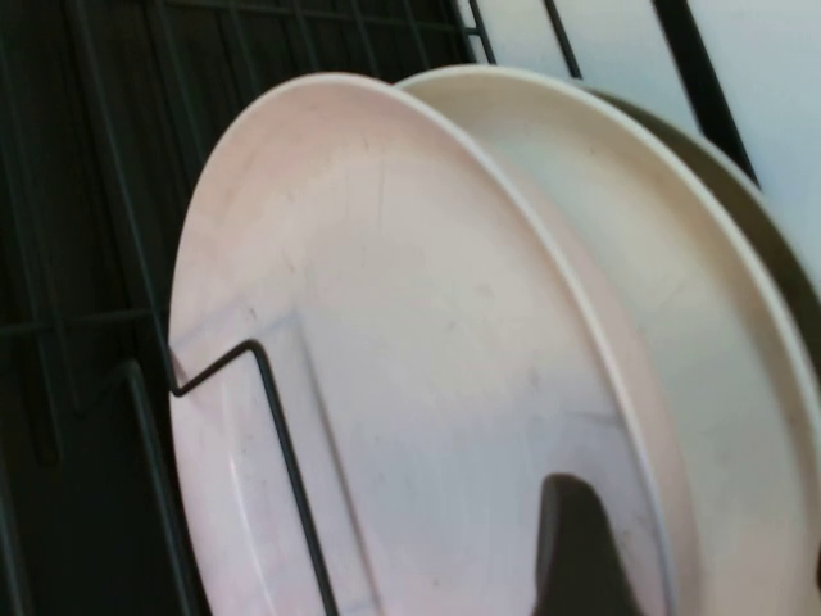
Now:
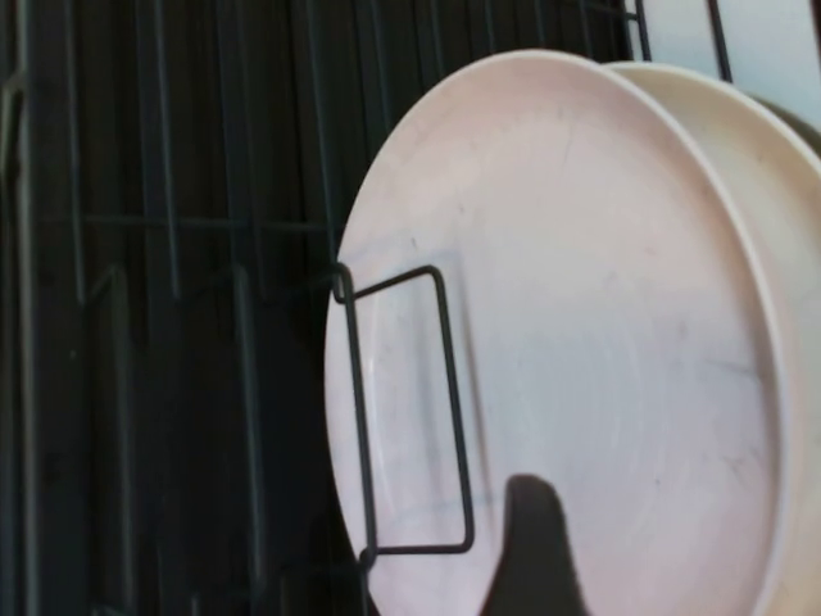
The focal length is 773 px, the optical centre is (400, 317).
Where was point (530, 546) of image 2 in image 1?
on the gripper
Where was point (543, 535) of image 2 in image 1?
on the gripper
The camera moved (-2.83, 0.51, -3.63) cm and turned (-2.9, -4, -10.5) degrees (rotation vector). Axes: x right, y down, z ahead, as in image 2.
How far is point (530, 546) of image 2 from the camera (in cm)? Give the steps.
Same point in image 1: it moves with the camera, so can't triangulate
Estimated depth ≈ 9.1 cm
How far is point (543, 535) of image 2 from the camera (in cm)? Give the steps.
Same point in image 1: it moves with the camera, so can't triangulate
Estimated depth ≈ 9.3 cm
